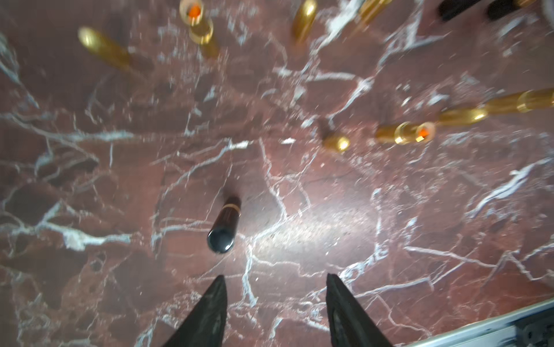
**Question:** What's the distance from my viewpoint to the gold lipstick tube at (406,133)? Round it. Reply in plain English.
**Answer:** Measured from the camera, the gold lipstick tube at (406,133) is 18 centimetres away.

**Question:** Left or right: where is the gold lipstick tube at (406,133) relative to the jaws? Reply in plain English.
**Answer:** Compared with the jaws, the gold lipstick tube at (406,133) is off to the right.

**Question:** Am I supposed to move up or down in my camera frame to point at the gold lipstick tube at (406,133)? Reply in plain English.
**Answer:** For pointing at the gold lipstick tube at (406,133), the required shift in the wrist image is up.

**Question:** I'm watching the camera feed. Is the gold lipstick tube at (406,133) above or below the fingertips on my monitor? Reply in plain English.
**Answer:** The gold lipstick tube at (406,133) appears above the fingertips in the frame.

